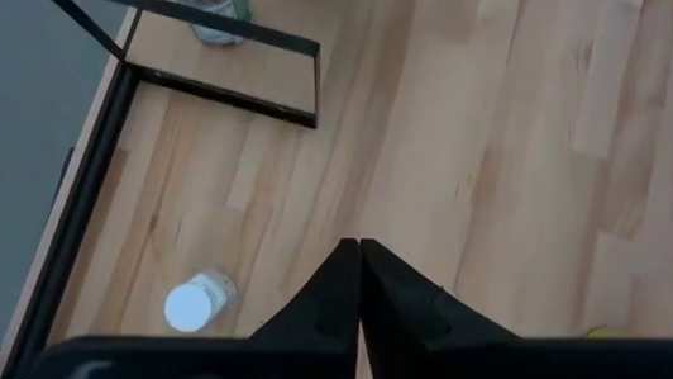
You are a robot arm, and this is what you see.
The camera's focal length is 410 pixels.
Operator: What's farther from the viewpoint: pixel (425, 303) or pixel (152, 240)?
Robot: I think pixel (152, 240).
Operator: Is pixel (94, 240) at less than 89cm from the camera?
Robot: yes
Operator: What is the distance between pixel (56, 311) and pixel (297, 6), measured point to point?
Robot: Close to 39.3cm.
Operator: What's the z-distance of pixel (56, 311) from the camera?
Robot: It's roughly 40.3cm from the lens.
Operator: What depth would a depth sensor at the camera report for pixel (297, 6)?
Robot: Maybe 41.3cm.
